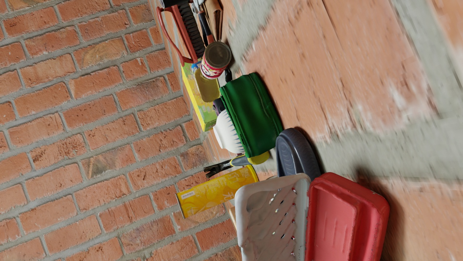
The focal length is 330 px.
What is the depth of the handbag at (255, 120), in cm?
55.9
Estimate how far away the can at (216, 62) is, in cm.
70.2
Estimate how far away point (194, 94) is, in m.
1.043
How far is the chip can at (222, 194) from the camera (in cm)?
86.7
